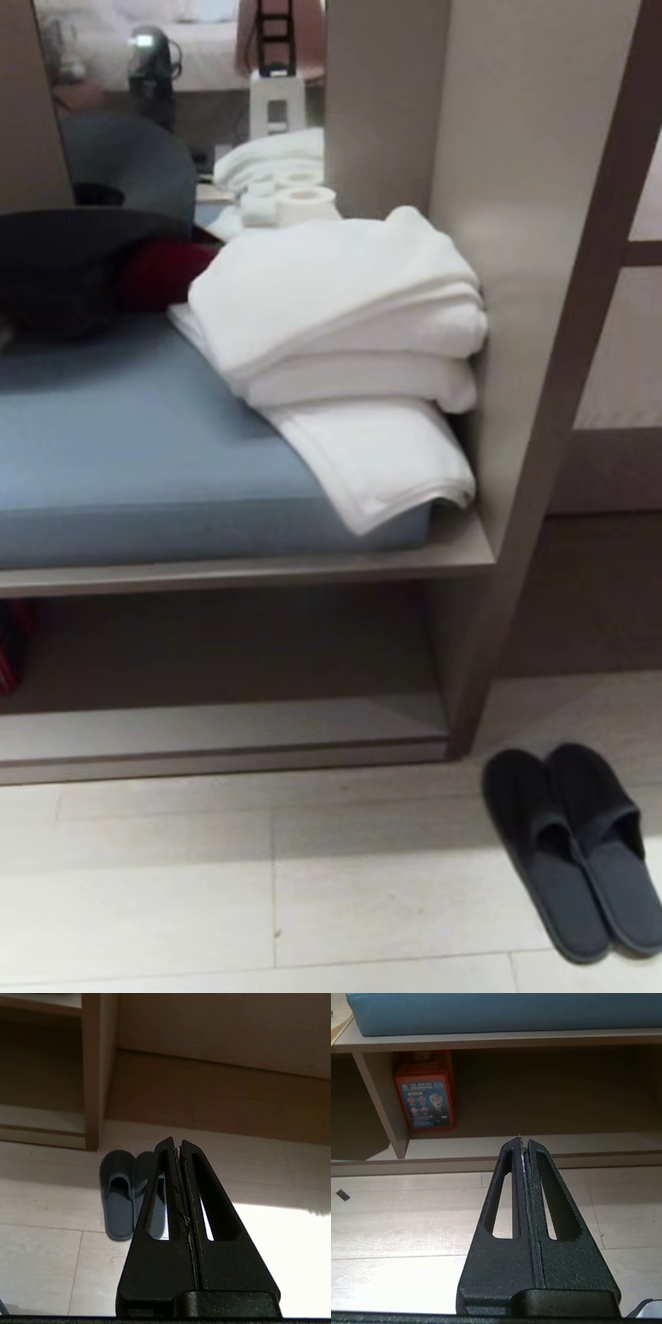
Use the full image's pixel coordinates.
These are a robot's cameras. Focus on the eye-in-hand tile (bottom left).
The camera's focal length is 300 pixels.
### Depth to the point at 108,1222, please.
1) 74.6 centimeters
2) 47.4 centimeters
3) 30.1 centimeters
1

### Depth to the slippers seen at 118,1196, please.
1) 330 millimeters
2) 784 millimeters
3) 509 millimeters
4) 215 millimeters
2

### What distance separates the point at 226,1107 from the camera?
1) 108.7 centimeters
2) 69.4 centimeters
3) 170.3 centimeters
1

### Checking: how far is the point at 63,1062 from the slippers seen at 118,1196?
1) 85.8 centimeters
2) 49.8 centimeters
2

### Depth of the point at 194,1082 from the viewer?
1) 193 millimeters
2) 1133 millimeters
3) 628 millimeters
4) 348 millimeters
2

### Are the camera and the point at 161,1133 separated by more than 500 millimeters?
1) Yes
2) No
1

